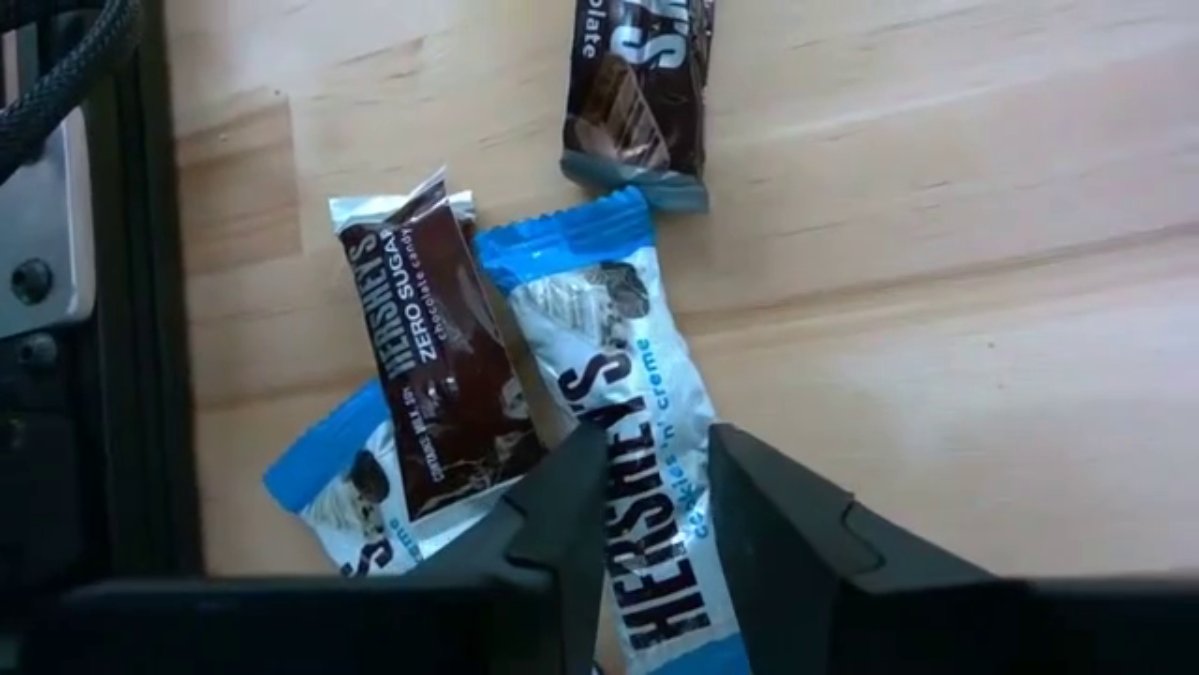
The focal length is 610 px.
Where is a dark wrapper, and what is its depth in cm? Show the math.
Location: (643, 38)
Edge pixels: (568, 102), (703, 106)
Apparent span = sqrt((703 - 568)^2 + (106 - 102)^2) = 135 px
Real span: about 2.4 cm
Depth = focal length * real span / apparent span = 610 * 2.4 / 135 = 10.8 cm
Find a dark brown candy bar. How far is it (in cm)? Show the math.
Location: (469, 447)
Edge pixels: (377, 218), (480, 492)
Apparent span = sqrt((480 - 377)^2 + (492 - 218)^2) = 293 px
Real span: about 5.8 cm
Depth = focal length * real span / apparent span = 610 * 5.8 / 293 = 12.1 cm
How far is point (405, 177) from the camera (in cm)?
13.4
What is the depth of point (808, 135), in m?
0.116
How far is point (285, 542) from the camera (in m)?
0.134
